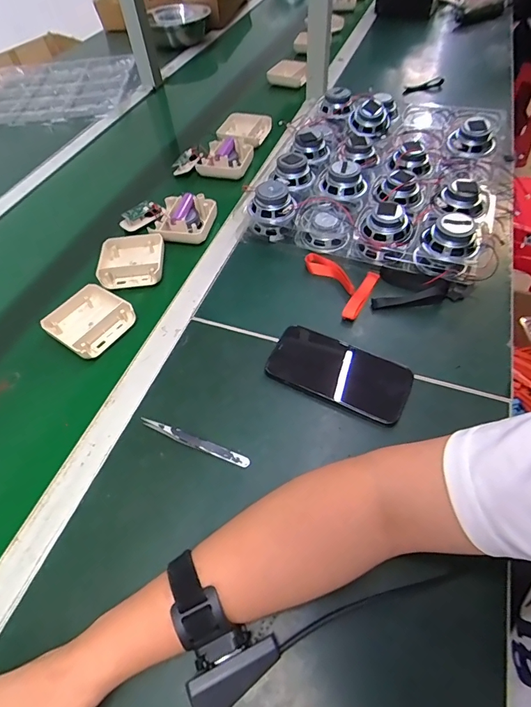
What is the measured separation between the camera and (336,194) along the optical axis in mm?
602

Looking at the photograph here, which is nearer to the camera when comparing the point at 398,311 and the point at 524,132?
the point at 398,311

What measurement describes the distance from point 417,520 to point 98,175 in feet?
3.745

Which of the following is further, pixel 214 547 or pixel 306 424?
pixel 306 424

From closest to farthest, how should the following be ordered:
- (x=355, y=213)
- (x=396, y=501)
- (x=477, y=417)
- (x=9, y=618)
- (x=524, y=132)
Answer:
(x=396, y=501)
(x=9, y=618)
(x=477, y=417)
(x=355, y=213)
(x=524, y=132)

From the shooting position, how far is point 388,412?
1.417 feet

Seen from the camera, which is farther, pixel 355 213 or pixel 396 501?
pixel 355 213

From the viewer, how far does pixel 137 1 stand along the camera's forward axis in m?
0.849

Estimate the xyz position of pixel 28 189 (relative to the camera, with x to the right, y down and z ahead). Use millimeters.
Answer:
(-467, -323, 771)

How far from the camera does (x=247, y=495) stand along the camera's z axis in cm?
40.3

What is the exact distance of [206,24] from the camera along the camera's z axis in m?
1.139

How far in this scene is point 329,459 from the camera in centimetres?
42.1

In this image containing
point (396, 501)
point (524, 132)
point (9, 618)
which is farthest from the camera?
point (524, 132)

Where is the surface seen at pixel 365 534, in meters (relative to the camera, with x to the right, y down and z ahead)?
(0.077, 0.139, 0.310)

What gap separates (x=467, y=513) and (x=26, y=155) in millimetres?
1110

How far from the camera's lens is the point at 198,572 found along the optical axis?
30.7 cm

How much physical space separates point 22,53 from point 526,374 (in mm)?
2834

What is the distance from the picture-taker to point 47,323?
1.710ft

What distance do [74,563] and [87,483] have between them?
7.4cm

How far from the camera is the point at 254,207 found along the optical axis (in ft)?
1.922

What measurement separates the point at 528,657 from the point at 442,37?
63.85 inches

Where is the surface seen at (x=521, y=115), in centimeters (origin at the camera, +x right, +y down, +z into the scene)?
(118.6, -110.2, 181.1)

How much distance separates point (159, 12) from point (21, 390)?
4.021 feet
